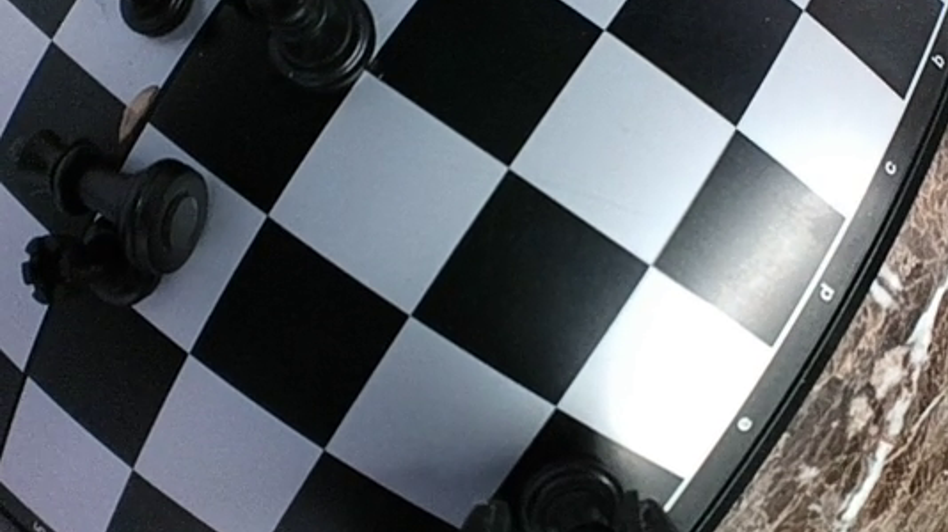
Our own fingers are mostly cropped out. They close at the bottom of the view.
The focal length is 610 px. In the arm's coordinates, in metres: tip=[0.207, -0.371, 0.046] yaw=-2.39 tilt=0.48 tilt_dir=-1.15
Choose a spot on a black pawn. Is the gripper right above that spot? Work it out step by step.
Black pawn: at (572, 508)
Where the gripper would land: (567, 526)
Offset right in the picture ~ 0.002 m
Offset up in the picture ~ 0.001 m
Picture right, in the arm's axes = (cos(yaw), sin(yaw)) = (cos(-2.39), sin(-2.39)) = (-0.731, -0.683)
Picture up, in the arm's axes = (-sin(yaw), cos(yaw)) = (0.683, -0.731)
Move = offset right * picture right + offset up * picture up = 0.002 * (-0.731, -0.683) + 0.001 * (0.683, -0.731) = (-0.001, -0.002) m
Target = tip + move = (0.207, -0.371) + (-0.001, -0.002) = (0.206, -0.373) m
Length of the move = sqrt((-0.001)**2 + (-0.002)**2) = 0.002 m
Lined up (within 0.02 m)? 0.002 < 0.02, so yes
